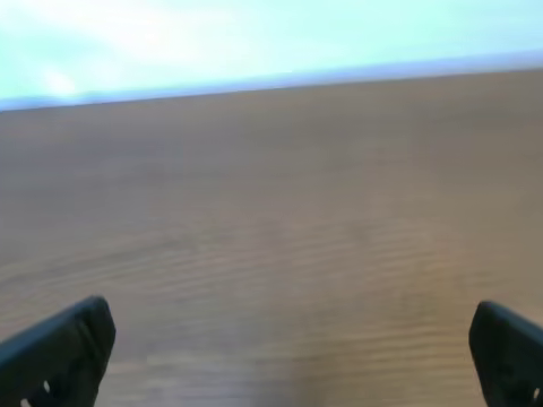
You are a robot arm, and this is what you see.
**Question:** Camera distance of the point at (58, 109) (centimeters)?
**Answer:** Its depth is about 51.9 cm.

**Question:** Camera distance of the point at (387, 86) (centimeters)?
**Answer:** Its depth is about 52.1 cm.

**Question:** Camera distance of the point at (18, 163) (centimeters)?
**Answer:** Its depth is about 45.9 cm.

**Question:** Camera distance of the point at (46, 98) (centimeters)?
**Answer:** Its depth is about 53.2 cm.

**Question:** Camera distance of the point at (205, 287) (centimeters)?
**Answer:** Its depth is about 34.8 cm.

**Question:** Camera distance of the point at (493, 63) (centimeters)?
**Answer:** Its depth is about 54.4 cm.

